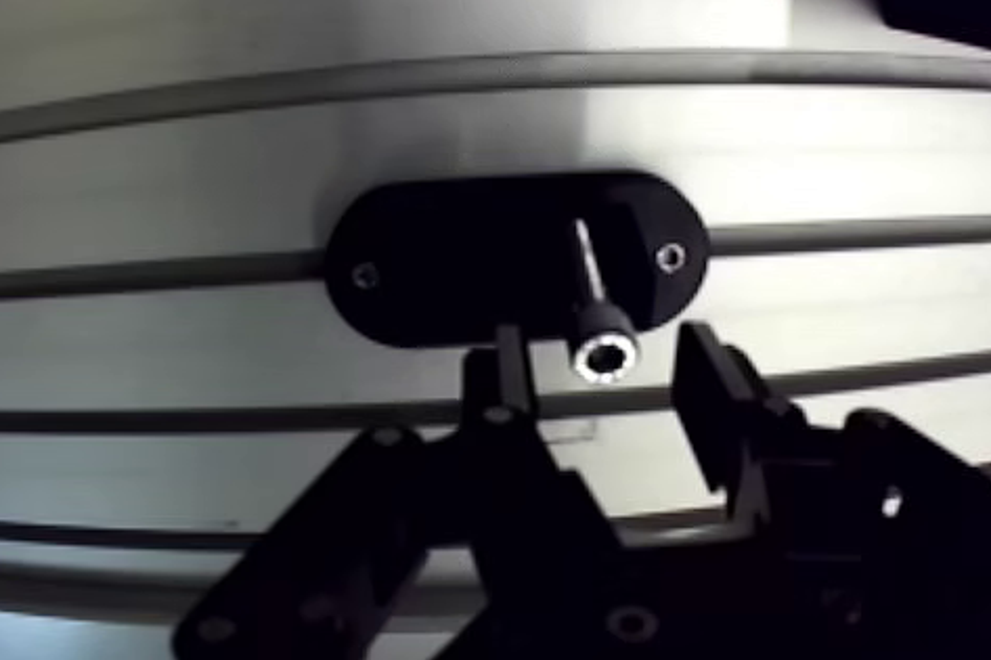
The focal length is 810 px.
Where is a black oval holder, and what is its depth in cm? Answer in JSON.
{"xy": [436, 265], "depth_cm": 21.1}
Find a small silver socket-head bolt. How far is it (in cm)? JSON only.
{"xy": [602, 348], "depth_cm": 18.0}
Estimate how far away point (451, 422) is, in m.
0.24
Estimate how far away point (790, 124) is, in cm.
20.9
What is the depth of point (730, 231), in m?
0.23
